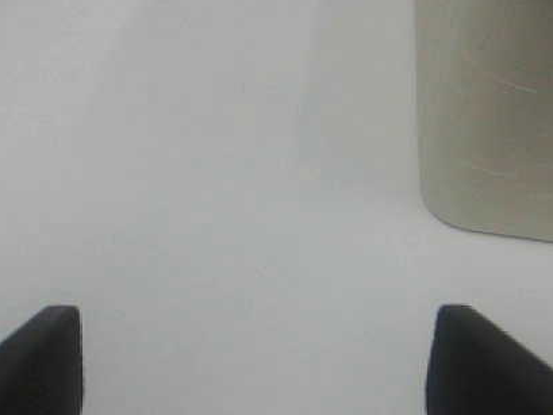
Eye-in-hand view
With respect to the fingers, the beige basket near 552,106 is located on the right.
